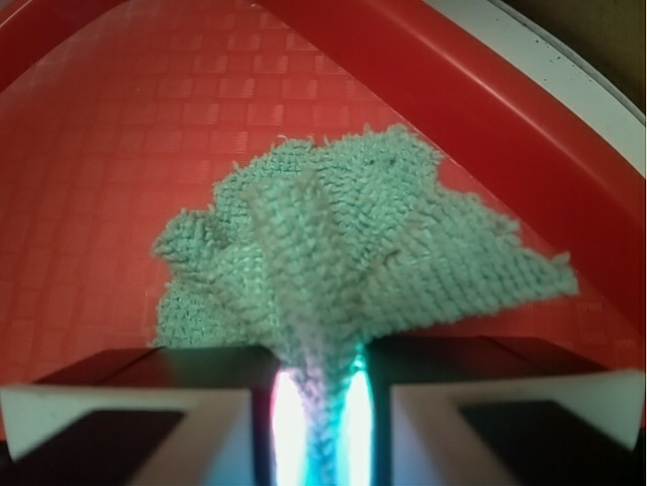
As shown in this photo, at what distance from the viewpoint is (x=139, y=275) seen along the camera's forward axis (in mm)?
78

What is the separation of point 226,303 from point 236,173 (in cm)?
3.3

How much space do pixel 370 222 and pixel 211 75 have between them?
0.199 ft

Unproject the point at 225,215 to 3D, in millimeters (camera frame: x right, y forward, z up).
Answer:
(-20, 82, 8)

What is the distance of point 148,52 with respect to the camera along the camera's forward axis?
0.305ft

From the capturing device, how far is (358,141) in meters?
0.09

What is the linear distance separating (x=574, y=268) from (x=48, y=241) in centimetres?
13.1

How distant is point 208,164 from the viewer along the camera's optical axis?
3.35 inches

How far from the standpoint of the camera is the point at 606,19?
3.45 inches

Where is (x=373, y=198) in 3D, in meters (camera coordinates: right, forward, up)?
(0.016, 0.080, 0.012)

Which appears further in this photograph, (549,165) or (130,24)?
(130,24)

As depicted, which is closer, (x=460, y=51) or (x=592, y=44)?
(x=460, y=51)

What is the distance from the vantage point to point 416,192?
0.08 meters

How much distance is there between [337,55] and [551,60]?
0.07 metres

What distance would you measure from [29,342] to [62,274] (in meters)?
0.02

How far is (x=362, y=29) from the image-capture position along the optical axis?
8.3 cm

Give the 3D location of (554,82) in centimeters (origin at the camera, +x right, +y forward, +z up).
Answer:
(7.7, 9.6, 5.1)

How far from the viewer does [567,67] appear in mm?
98

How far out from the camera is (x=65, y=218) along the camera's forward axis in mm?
80

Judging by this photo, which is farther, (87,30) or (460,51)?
(87,30)
